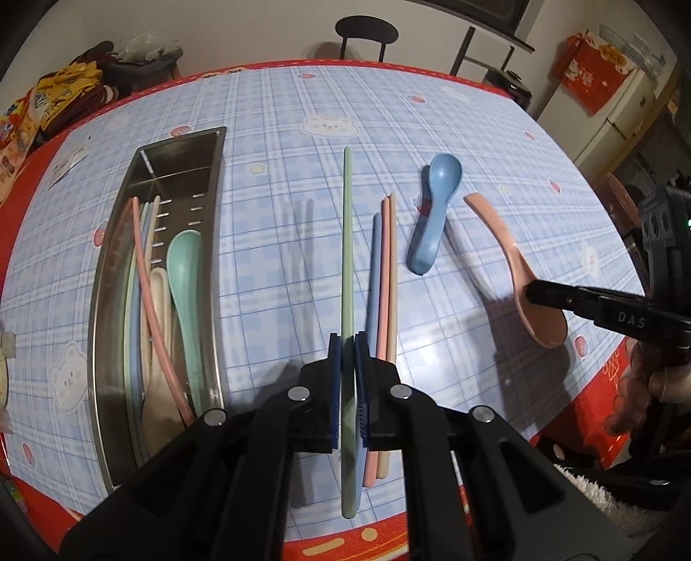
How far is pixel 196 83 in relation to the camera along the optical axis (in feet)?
1.02

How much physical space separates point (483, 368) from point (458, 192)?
18.1 cm

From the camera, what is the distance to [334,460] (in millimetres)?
137

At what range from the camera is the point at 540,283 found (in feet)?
0.54

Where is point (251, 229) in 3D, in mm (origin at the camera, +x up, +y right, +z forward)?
(37, -74, 199)

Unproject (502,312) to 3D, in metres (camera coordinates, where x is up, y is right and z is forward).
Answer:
(-0.030, 0.136, 0.201)

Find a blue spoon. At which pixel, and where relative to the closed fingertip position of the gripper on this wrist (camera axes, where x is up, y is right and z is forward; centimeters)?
(436, 215), offset (8.6, 7.6, 7.8)

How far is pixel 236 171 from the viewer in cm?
22.5

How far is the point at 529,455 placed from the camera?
0.143 ft

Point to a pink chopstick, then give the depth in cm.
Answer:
[149, 294], 14.7 cm

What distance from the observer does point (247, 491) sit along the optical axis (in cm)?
4.0

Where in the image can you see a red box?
(594,71)

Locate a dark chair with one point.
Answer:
(367, 32)

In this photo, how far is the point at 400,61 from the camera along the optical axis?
99.6 centimetres

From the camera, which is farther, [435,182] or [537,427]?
[435,182]

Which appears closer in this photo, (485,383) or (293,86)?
(485,383)

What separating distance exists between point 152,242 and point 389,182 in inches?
8.81

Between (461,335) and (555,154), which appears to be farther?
(555,154)

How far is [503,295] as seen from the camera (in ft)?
0.68

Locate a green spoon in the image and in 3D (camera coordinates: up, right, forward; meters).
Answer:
(184, 258), at (0.013, -0.114, 0.163)

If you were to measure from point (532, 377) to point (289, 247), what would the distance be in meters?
0.23

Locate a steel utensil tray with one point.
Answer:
(103,281)

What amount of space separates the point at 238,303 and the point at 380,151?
8.34 inches
